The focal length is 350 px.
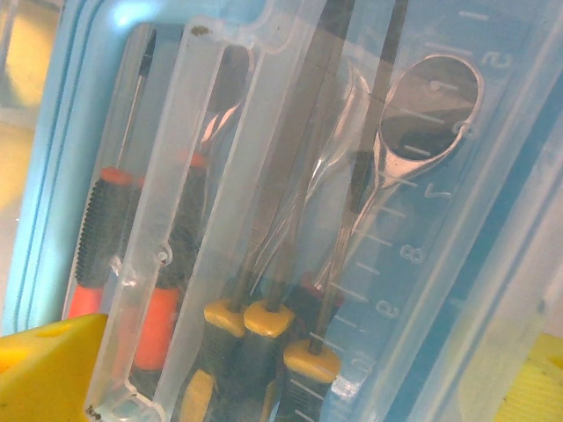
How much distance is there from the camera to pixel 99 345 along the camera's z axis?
0.280 feet

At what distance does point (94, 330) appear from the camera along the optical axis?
8.4 centimetres

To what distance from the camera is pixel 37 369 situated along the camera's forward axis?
0.214 ft

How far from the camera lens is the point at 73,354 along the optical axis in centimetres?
7.6

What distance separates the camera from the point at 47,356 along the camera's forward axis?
6.9 centimetres

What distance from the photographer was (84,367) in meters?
0.080

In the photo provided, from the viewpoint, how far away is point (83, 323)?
8.4 cm

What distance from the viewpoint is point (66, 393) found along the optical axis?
0.073 m
